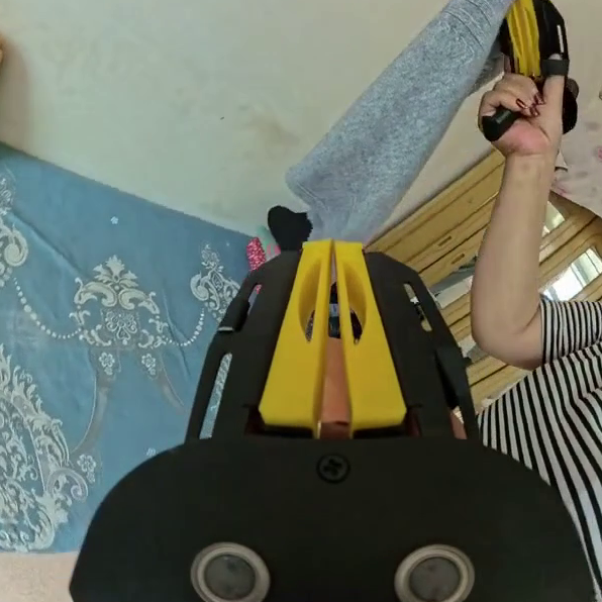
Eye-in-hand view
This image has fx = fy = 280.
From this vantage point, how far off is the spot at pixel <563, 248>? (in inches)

Approximately 48.2 inches

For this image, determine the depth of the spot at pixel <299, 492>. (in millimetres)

Approximately 50 millimetres

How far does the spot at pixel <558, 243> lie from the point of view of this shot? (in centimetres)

Approximately 124.3 centimetres

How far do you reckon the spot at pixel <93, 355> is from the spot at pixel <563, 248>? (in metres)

Approximately 2.184 metres

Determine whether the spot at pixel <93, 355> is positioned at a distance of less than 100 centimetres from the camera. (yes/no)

Yes

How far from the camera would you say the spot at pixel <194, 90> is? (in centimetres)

Approximately 66.7 centimetres

